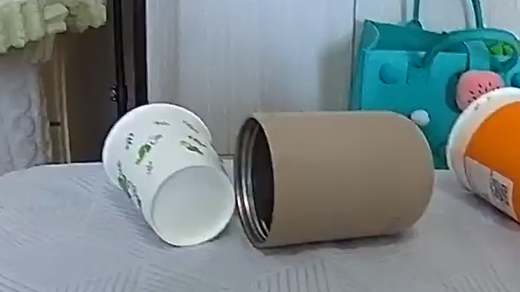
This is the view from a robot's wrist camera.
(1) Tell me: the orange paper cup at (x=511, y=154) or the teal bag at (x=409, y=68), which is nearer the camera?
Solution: The orange paper cup is closer.
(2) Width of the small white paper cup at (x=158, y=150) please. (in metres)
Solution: About 0.059 metres across.
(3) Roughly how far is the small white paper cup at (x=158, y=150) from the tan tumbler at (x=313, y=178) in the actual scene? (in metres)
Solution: Just about 0.094 metres.
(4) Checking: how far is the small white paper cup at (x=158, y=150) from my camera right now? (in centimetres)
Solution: Somewhere near 37.1 centimetres.
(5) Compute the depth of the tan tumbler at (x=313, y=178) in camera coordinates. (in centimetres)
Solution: 34.5 centimetres.
